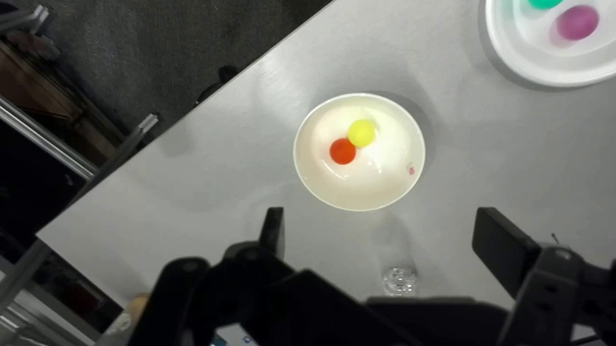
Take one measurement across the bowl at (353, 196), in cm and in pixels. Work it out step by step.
True size ≈ 17.5 cm
Edges: (293, 152), (425, 152)
Size in pixels = 425 - 293 = 132 px
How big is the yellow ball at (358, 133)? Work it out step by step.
True size ≈ 3.8 cm
Edges: (347, 134), (375, 132)
Size in pixels = √((375 - 347)² + (134 - 132)²) = 28 px
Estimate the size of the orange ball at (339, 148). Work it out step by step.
True size ≈ 3.9 cm
Edges: (333, 142), (351, 161)
Size in pixels = √((351 - 333)² + (161 - 142)²) = 26 px
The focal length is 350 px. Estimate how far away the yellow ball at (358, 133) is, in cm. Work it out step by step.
Depth = focal length × true size / size in pixels = 350 × 3.8 / 28 = 47.5 cm
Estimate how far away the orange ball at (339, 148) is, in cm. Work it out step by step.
Depth = focal length × true size / size in pixels = 350 × 3.9 / 26 = 52.5 cm
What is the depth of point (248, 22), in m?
1.196
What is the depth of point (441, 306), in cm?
9.4
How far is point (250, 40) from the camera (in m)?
1.225
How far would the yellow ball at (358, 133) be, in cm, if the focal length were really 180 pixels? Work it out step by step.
Depth = focal length × true size / size in pixels = 180 × 3.8 / 28 = 24.4 cm
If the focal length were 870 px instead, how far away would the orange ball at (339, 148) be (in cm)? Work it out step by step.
Depth = focal length × true size / size in pixels = 870 × 3.9 / 26 = 130.5 cm
